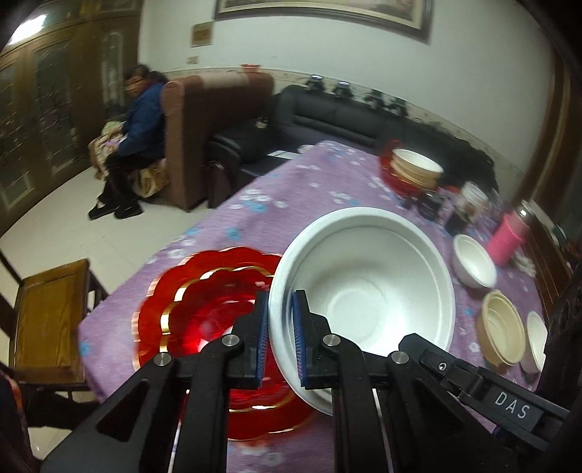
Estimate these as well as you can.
depth of the worktop at [255, 204]	38.4 centimeters.
camera depth of the scalloped plate at [204, 313]	22.5 centimeters.
viewer distance to pixel [454, 156]	111.2 centimeters.
3D distance between the scalloped plate at [204, 313] and pixel [168, 335]	5.0 centimeters.
